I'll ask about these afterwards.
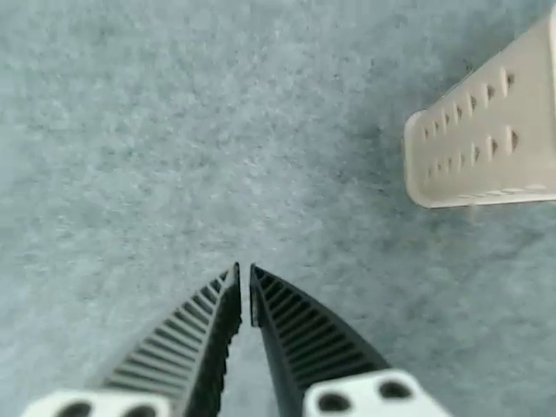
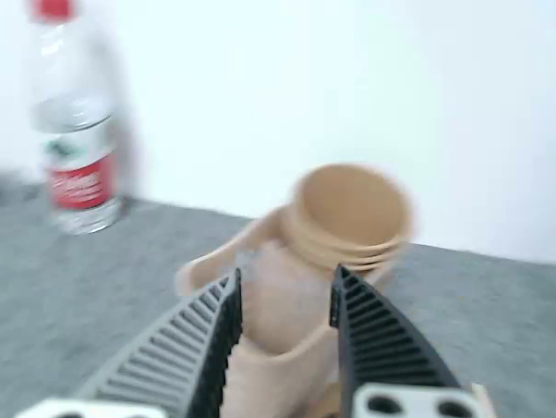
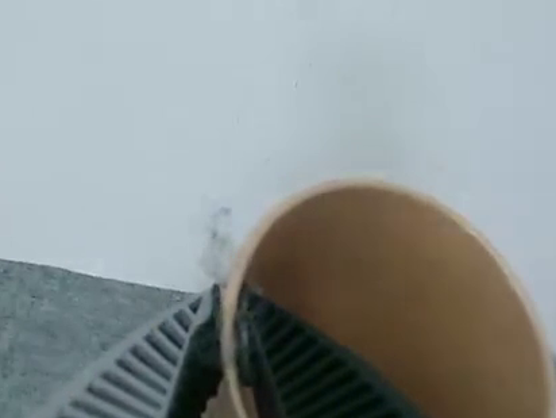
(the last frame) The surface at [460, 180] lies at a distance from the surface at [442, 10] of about 10 centimeters.
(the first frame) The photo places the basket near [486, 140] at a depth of 18 centimeters.
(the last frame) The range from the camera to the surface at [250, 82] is 30 centimeters.
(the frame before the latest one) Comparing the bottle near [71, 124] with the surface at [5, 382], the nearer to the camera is the surface at [5, 382].
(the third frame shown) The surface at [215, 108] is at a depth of 31 centimeters.
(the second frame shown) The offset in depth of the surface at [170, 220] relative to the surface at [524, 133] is 6 centimeters.
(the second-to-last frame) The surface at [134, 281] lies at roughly 38 centimeters from the camera.
